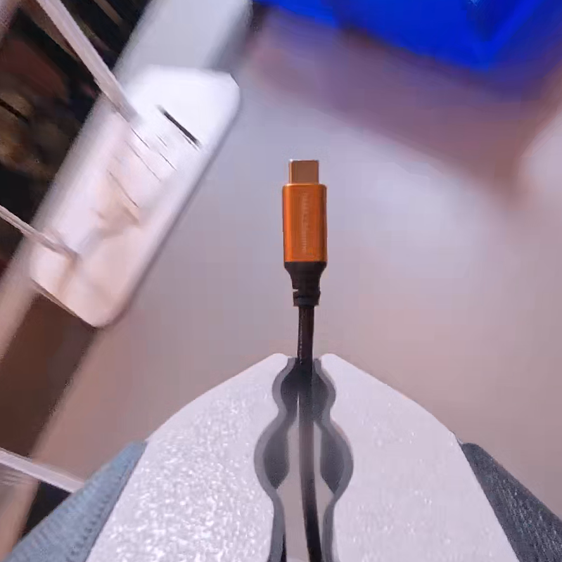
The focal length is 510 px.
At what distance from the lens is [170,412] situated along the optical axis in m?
0.33

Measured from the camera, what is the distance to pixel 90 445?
36.3 centimetres

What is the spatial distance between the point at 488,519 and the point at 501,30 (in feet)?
0.90

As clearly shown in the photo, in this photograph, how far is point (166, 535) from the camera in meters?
0.07

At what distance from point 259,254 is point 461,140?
13.7 centimetres

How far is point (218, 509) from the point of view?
0.08m

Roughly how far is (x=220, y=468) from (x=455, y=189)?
0.783 ft

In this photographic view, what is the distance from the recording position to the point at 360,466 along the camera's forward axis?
84 millimetres

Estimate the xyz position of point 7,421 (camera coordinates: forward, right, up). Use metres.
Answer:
(0.441, -0.238, -0.125)

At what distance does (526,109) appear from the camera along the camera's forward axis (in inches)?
11.14

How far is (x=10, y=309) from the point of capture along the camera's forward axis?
52.4 centimetres

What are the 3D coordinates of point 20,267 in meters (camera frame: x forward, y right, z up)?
(0.547, -0.263, 0.006)

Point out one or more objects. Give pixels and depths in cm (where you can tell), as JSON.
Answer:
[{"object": "white hub", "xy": [136, 190], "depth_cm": 44.9}, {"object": "black braided usb cable", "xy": [308, 447]}]

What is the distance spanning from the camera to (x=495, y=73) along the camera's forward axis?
30.6 cm
